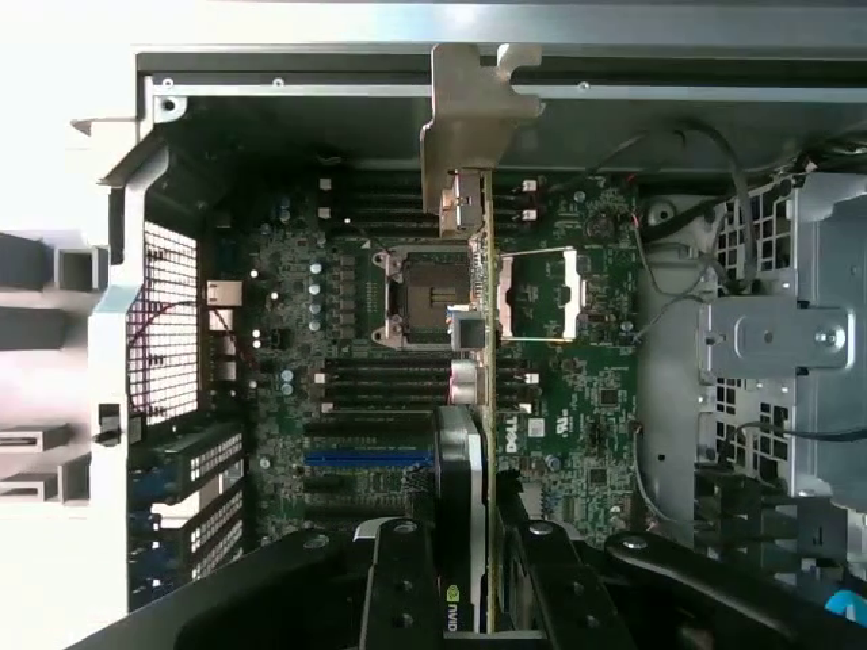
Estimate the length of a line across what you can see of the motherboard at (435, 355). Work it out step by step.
Actual size ≈ 28.5 cm
Edge pixels: (244, 355), (634, 356)
Size in the image = √((634 − 244)² + (356 − 355)²) = 390 px
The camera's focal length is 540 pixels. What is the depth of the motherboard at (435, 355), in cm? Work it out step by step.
Distance = focal length × actual size ÷ size in the image = 540 × 28.5 ÷ 390 = 39.5 cm
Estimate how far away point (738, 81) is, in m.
0.244
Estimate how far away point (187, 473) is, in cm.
29.0
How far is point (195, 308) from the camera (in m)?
0.349
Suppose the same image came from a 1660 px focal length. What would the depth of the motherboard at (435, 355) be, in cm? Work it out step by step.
Distance = focal length × actual size ÷ size in the image = 1660 × 28.5 ÷ 390 = 121.3 cm
